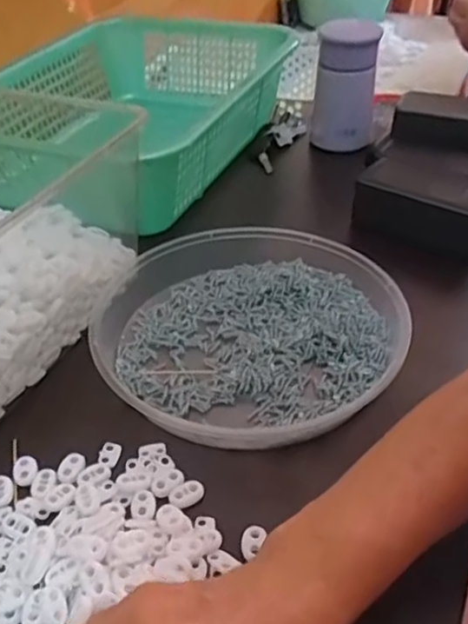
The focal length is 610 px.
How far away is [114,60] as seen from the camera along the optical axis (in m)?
0.876

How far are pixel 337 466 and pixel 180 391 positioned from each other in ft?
0.415

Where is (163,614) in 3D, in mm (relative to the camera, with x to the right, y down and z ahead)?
(-29, 123, 235)

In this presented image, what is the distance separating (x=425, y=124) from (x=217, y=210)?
0.231m

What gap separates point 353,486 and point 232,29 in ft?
2.322

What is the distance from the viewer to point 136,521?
13.89 inches

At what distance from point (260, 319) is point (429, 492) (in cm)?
25.2

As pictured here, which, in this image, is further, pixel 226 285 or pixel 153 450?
pixel 226 285

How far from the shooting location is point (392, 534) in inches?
10.26

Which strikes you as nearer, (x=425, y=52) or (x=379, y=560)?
(x=379, y=560)

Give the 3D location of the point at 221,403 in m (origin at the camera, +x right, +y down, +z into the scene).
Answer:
(-0.009, 0.067, 0.435)

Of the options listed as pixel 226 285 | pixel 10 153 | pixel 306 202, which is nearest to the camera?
pixel 226 285

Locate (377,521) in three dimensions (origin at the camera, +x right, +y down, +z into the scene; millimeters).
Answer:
(63, 92, 260)

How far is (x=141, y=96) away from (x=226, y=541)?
0.729 m

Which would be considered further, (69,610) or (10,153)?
(10,153)

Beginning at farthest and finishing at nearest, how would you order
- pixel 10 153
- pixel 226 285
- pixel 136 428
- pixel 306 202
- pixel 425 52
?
1. pixel 425 52
2. pixel 306 202
3. pixel 10 153
4. pixel 226 285
5. pixel 136 428

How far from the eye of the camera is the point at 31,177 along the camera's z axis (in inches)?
24.15

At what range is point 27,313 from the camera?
0.439m

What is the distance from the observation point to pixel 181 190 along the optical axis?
0.617m

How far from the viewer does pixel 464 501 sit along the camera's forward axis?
0.280 meters

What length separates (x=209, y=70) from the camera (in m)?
0.864

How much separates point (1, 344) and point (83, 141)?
0.807ft

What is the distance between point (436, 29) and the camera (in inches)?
59.31
